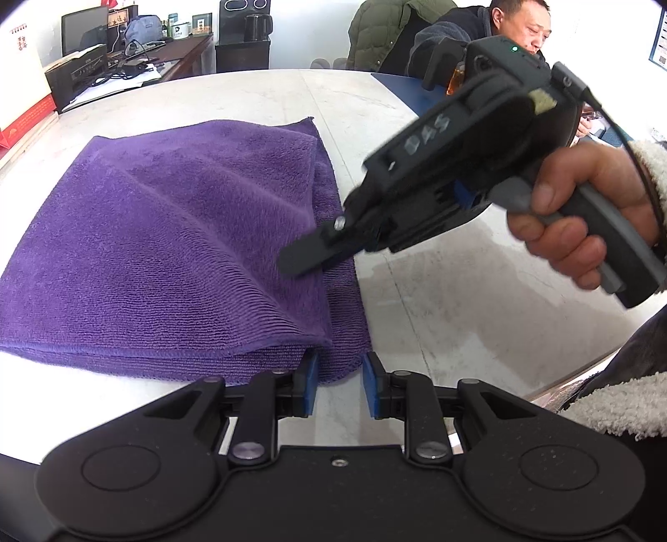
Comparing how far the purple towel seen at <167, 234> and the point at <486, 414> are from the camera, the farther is the purple towel seen at <167, 234>.
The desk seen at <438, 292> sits 19 centimetres from the camera.
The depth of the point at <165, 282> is 15 centimetres.
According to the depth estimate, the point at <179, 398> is 8 centimetres from the camera.
